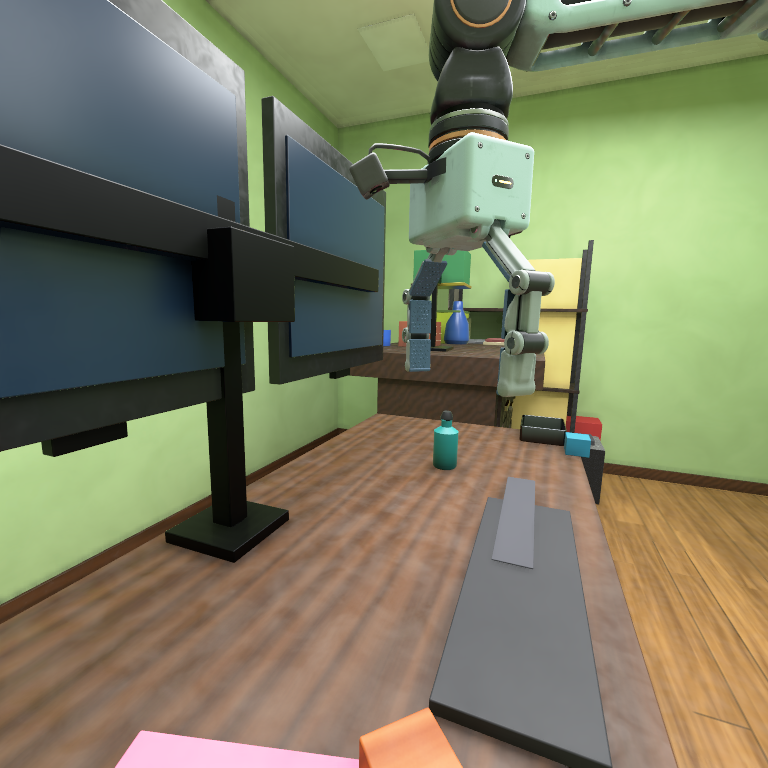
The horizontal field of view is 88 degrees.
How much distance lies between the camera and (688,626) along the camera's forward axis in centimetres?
146.5

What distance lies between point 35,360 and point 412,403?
149.9 centimetres

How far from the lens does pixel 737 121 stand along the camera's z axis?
241.1 centimetres

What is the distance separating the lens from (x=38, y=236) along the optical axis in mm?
368

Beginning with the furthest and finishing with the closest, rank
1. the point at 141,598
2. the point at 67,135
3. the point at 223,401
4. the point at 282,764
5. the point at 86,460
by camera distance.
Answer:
1. the point at 86,460
2. the point at 223,401
3. the point at 141,598
4. the point at 67,135
5. the point at 282,764

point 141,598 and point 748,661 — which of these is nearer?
point 141,598

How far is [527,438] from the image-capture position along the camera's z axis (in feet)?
3.930

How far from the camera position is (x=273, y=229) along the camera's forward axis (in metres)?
0.706

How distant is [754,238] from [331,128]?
10.172ft

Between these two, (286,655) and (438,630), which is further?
(438,630)

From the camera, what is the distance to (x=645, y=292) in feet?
8.885

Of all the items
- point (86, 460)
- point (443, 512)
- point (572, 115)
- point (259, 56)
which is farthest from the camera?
point (572, 115)

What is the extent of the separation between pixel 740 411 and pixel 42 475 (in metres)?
3.839

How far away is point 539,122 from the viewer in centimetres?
279.1

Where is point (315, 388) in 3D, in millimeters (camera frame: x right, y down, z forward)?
(-578, 38, 3317)

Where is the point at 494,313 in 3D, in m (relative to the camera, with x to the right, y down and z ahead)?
(0.869, -0.554, 3.088)

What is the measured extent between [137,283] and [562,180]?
10.174 feet

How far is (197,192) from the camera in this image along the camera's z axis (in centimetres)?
53.1

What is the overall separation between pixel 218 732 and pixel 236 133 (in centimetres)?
72.8

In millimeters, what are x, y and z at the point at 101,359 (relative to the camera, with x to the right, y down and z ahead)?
(-309, -27, 430)

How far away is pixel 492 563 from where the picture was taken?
56.9 cm

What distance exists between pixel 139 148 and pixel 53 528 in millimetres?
1710

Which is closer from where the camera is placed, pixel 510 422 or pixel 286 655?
pixel 286 655
